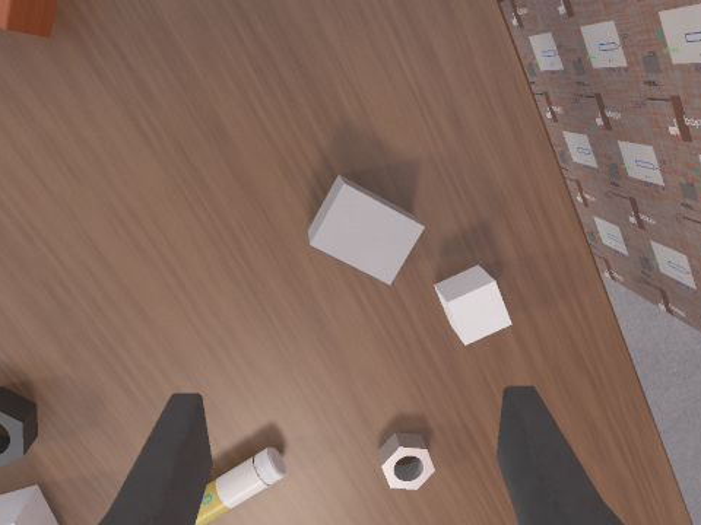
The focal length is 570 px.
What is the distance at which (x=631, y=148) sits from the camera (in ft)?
2.449

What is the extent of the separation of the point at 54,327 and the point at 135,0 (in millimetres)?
154

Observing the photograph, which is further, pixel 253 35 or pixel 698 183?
pixel 698 183

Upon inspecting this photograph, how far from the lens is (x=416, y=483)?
30.7cm

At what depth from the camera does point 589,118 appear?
81.7 centimetres

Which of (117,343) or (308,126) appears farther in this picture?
(117,343)

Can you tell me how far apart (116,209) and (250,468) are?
0.146 m

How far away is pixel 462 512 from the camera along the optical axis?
333 millimetres

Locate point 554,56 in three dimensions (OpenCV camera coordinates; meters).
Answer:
(0.295, -0.299, 0.825)

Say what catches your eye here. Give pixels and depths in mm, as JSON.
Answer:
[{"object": "marker", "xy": [241, 484], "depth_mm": 292}, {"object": "block", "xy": [364, 231], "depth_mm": 250}, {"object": "cube", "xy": [473, 304], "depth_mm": 266}, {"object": "nut", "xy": [411, 470], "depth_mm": 313}]

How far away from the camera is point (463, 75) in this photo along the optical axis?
0.848 feet

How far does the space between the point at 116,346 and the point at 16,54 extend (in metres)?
0.137

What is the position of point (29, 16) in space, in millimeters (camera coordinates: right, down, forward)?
(-120, -92, 212)

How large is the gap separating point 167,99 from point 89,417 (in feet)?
0.539

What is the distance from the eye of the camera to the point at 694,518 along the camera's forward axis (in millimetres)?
1472

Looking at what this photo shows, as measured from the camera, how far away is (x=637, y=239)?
0.860 metres

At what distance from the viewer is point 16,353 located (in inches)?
10.80

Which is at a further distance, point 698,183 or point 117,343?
point 698,183
